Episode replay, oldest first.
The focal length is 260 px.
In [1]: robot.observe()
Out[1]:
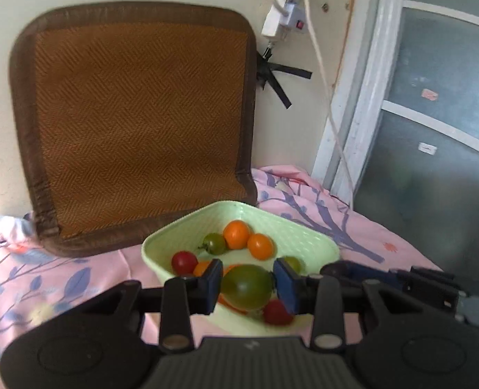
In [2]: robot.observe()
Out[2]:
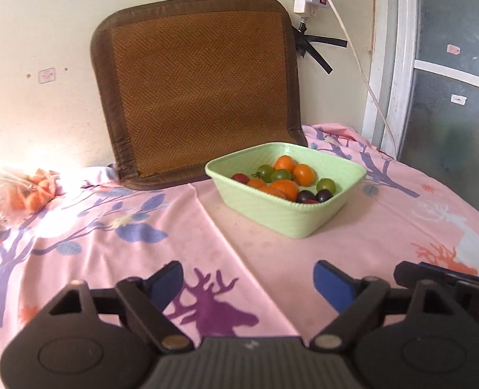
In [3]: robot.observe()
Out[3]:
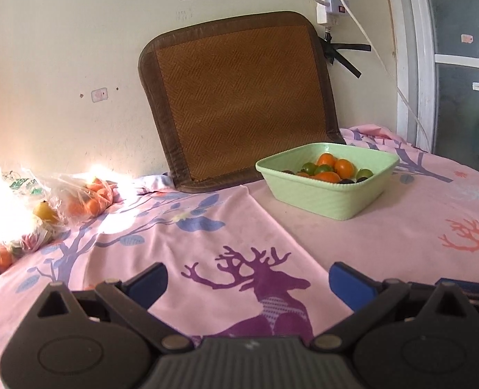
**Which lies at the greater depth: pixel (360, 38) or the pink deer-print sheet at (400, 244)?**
pixel (360, 38)

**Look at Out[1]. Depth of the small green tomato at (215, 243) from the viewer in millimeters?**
305 mm

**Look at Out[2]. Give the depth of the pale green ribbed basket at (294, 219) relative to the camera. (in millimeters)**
254 mm

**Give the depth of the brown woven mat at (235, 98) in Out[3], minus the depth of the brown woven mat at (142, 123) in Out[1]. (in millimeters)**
151 mm

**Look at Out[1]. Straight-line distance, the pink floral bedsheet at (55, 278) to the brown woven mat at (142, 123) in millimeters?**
235 mm

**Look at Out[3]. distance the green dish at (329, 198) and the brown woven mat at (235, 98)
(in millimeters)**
307 mm

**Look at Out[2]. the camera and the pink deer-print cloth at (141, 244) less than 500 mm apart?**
yes

